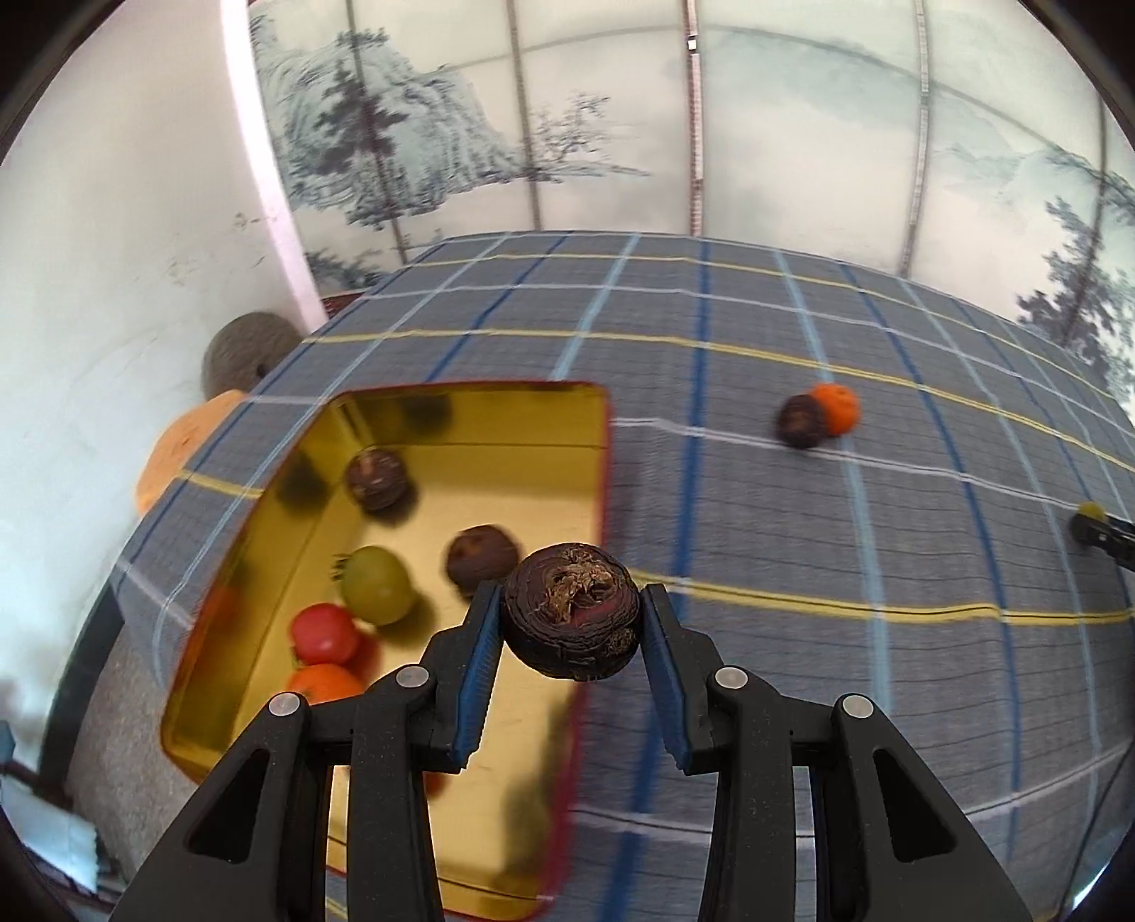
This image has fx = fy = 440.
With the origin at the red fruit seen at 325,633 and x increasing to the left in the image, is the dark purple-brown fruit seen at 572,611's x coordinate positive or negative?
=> negative
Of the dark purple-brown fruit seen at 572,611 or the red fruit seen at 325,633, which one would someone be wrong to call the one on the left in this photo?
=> the dark purple-brown fruit
